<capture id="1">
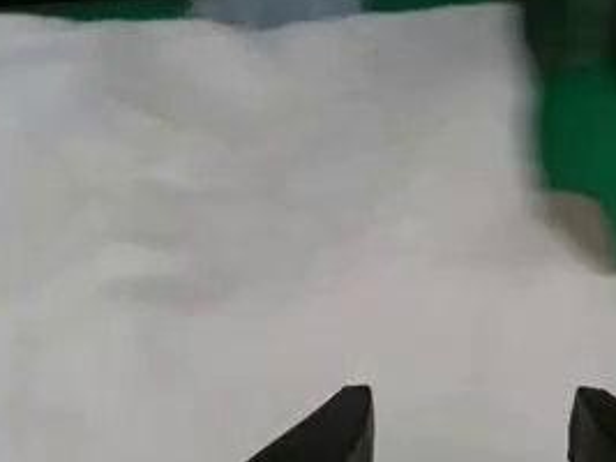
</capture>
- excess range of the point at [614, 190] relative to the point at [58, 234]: 5.2 inches.
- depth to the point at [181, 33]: 10.6 inches.
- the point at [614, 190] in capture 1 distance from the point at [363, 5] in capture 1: 6.9 inches.
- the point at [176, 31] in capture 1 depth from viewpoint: 10.6 inches.
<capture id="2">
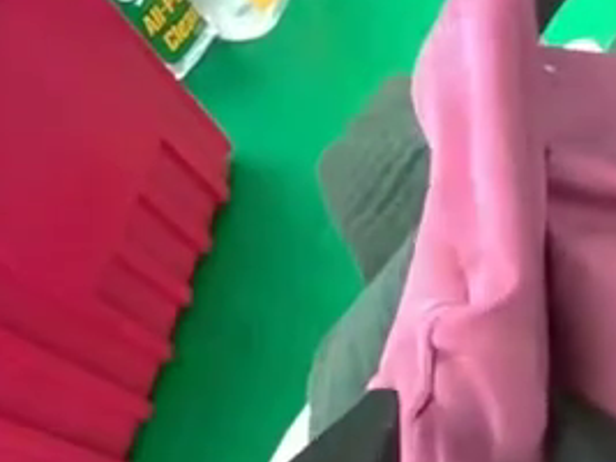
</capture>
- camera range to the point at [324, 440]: 3.3 inches.
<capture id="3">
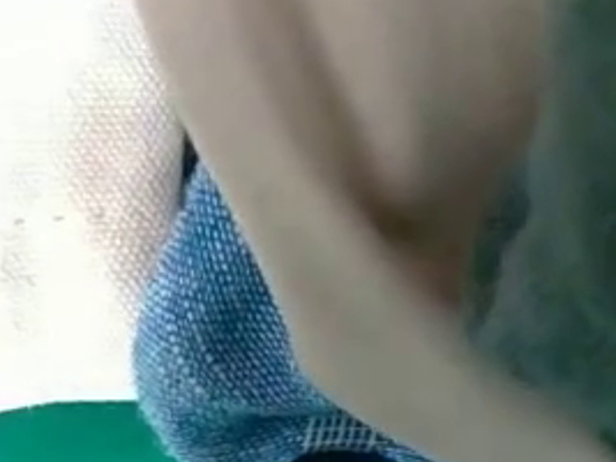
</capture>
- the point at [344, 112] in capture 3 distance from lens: 3.8 inches.
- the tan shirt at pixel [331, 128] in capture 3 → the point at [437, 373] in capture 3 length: 1.3 inches.
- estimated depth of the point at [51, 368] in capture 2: 13.0 inches.
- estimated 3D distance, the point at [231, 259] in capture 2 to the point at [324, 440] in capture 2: 13.2 inches.
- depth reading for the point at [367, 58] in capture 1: 9.9 inches.
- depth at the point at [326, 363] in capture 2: 7.6 inches.
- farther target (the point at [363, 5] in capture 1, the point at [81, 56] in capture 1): The point at [363, 5] in capture 1.
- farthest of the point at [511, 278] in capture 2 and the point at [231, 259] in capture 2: The point at [231, 259] in capture 2.
